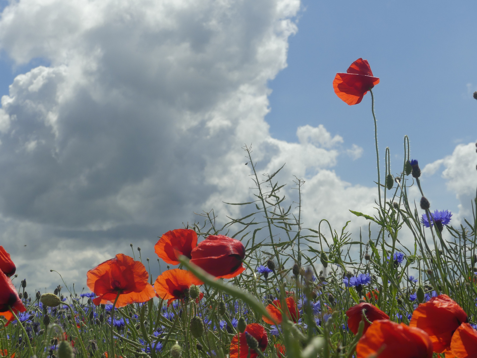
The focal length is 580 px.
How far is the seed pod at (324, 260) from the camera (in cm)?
72.4
